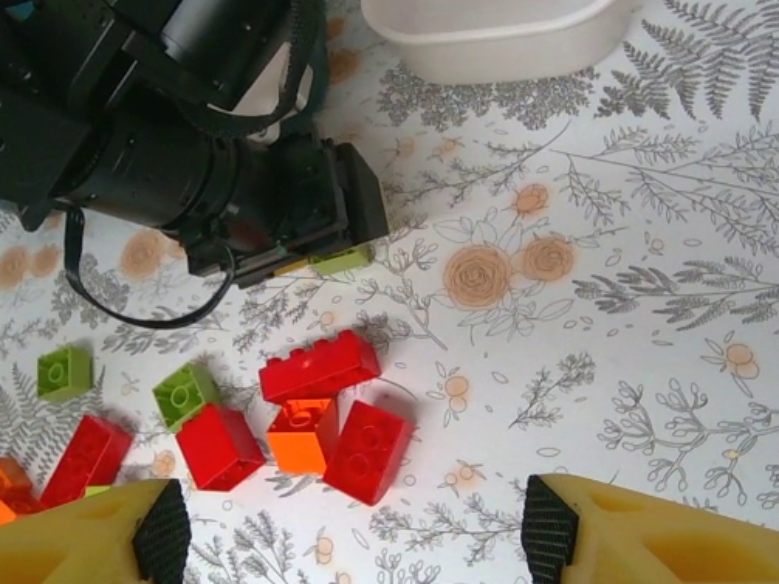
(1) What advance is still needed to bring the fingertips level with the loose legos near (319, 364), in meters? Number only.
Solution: 0.217
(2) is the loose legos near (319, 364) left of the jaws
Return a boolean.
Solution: true
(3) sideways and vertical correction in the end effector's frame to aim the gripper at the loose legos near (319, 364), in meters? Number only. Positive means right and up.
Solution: -0.016, -0.118
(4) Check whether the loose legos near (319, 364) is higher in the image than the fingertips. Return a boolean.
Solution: true
